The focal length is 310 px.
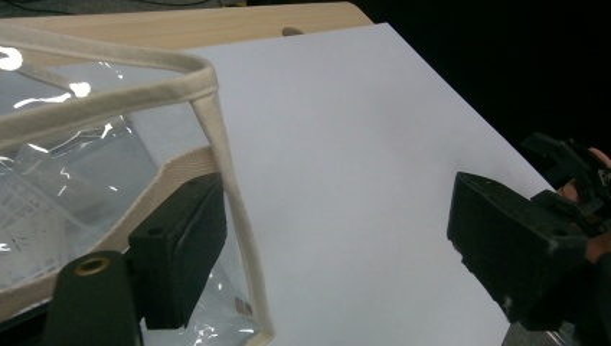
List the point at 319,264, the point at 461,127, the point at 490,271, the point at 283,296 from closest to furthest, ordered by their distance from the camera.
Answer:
the point at 490,271 < the point at 283,296 < the point at 319,264 < the point at 461,127

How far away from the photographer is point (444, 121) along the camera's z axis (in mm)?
549

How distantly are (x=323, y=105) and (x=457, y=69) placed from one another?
2.137 feet

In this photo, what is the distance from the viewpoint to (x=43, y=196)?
0.246m

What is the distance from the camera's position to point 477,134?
1.872 ft

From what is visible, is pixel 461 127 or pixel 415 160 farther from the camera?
pixel 461 127

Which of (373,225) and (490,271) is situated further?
(373,225)

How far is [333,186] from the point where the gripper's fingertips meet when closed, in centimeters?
25.8

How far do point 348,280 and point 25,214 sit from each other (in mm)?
277

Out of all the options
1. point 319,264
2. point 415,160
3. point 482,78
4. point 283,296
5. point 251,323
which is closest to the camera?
point 251,323

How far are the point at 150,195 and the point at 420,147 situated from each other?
1.429 ft

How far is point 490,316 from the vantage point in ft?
1.185

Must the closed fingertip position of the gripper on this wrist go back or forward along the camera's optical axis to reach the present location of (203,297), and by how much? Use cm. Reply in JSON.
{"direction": "forward", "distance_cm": 14.0}

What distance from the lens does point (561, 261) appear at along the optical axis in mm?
66

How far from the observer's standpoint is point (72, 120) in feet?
0.360

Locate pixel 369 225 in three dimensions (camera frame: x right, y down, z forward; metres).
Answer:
(0.073, 0.060, 0.361)

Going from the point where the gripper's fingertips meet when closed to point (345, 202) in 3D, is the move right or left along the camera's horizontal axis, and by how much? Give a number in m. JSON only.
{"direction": "right", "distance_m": 0.036}

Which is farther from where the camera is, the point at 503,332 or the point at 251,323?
the point at 503,332

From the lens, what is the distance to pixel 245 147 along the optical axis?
1.150ft

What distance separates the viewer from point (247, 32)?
1.634 feet

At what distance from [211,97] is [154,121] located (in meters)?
0.223

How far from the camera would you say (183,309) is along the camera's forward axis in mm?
68

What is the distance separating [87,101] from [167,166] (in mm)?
37

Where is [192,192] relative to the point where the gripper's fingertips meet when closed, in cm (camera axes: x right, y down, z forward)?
(-4.1, -0.2, -2.8)

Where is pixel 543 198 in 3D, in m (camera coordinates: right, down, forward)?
(0.268, 0.028, 0.349)

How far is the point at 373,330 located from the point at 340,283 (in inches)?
2.06

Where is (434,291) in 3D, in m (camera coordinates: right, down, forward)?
(0.143, 0.132, 0.347)
